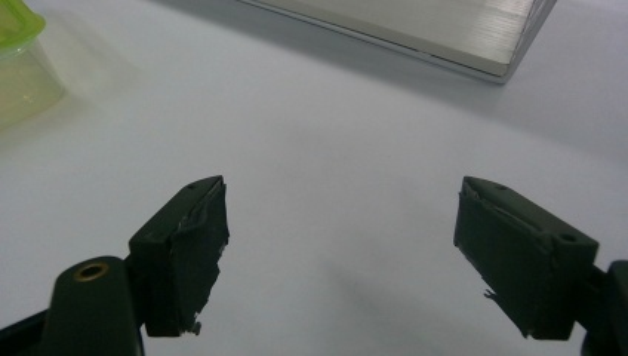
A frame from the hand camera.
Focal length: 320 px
Question: Need depth of the point at (x=602, y=279) from the camera. (in inches)
Answer: 2.5 in

Question: what depth is the green container at (x=18, y=67) at
(in inches)
Answer: 8.0 in

Question: the point at (x=609, y=137) further than 3.9 in from cam
Answer: yes

Question: how far away is the point at (x=237, y=199) from the point at (x=609, y=137)
(in inches)
Answer: 8.9 in

Question: Is the point at (x=368, y=273) more in the foreground than the point at (x=237, y=199)?
Answer: yes

Question: Of the point at (x=456, y=282) and the point at (x=45, y=17), which one is farther from the camera?
Answer: the point at (x=45, y=17)

